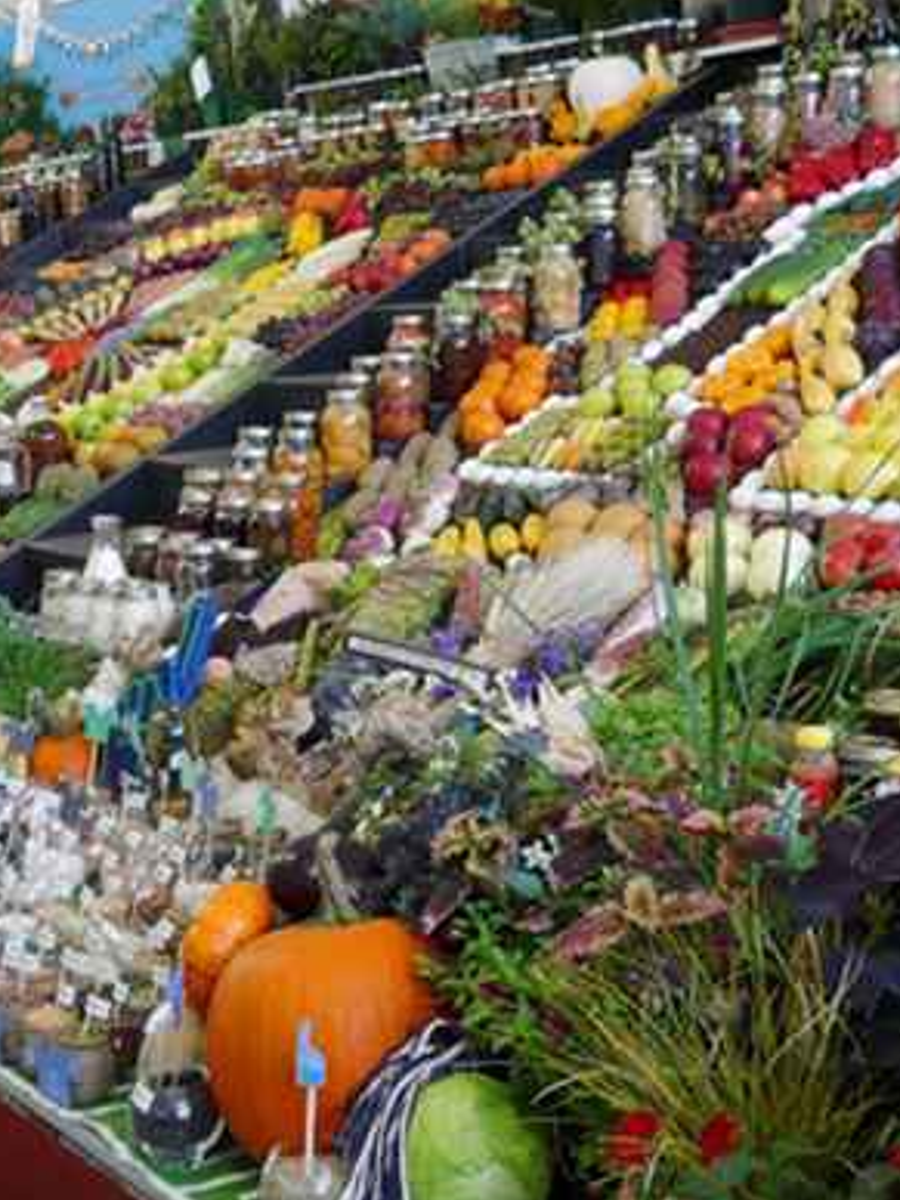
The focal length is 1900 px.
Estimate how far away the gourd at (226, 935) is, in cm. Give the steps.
Opposite edges: (269, 891), (184, 994)
Actual size ≈ 15.5 cm
Size in the image = √((269 − 184)² + (994 − 891)²) = 134 px
Depth = focal length × actual size ÷ size in the image = 1900 × 15.5 ÷ 134 = 219.8 cm
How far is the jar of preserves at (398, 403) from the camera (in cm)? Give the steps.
Opposite edges: (404, 351), (398, 444)
Actual size ≈ 25.0 cm
Size in the image = √((404 − 398)² + (444 − 351)²) = 93 px
Depth = focal length × actual size ÷ size in the image = 1900 × 25.0 ÷ 93 = 510.8 cm
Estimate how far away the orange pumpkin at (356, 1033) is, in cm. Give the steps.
Opposite edges: (292, 924), (292, 1152)
Actual size ≈ 23.4 cm
Size in the image = 1152 − 924 = 228 px
Depth = focal length × actual size ÷ size in the image = 1900 × 23.4 ÷ 228 = 195.0 cm
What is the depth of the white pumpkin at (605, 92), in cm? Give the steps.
Opposite edges: (566, 81), (644, 81)
Actual size ≈ 26.9 cm
Size in the image = 644 − 566 = 78 px
Depth = focal length × actual size ÷ size in the image = 1900 × 26.9 ÷ 78 = 655.3 cm
